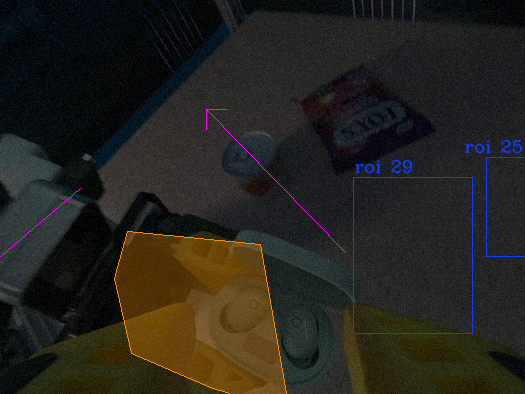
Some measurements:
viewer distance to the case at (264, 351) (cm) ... 13.5
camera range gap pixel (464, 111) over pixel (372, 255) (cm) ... 5.5
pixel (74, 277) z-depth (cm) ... 12.8
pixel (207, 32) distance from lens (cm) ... 76.5
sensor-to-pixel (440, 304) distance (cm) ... 30.3
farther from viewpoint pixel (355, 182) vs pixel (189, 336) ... pixel (355, 182)
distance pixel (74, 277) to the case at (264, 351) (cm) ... 8.4
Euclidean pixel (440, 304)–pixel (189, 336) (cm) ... 29.3
